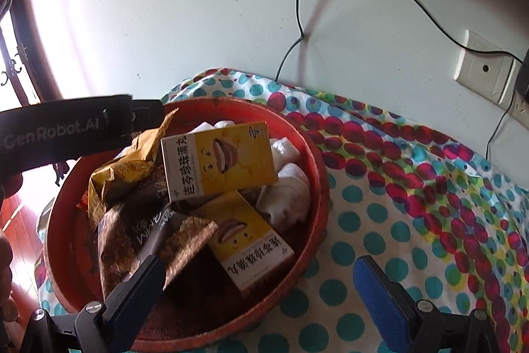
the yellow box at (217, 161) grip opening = 5 centimetres
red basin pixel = (320, 177)
